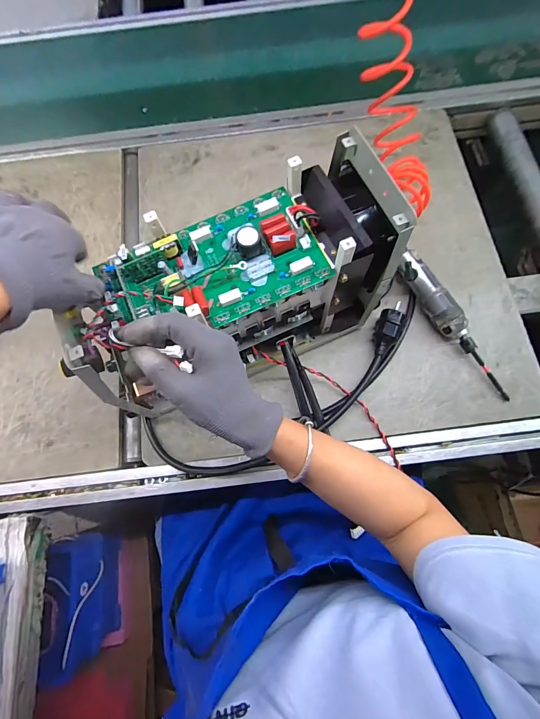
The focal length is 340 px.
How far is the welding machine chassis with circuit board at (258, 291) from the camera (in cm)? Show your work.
Opposite edges: (61, 368), (414, 211)
True size across the view ≈ 47.8 cm
Apparent size = √((414 − 61)² + (368 − 211)²) = 386 px
Depth = focal length × true size ÷ apparent size = 340 × 47.8 ÷ 386 = 42.1 cm
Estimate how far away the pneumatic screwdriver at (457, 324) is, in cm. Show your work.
Opposite edges: (403, 253), (505, 401)
True size across the view ≈ 27.2 cm
Apparent size = √((505 − 403)² + (401 − 253)²) = 180 px
Depth = focal length × true size ÷ apparent size = 340 × 27.2 ÷ 180 = 51.4 cm
